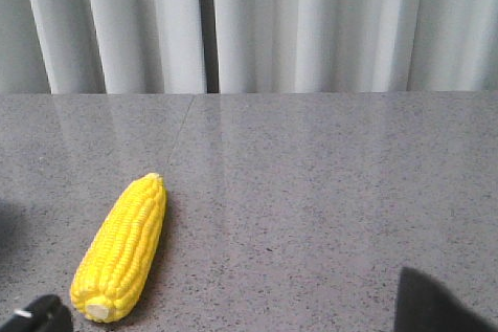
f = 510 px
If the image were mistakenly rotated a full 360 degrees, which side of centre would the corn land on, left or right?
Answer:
Left.
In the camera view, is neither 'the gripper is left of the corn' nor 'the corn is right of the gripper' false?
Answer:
No.
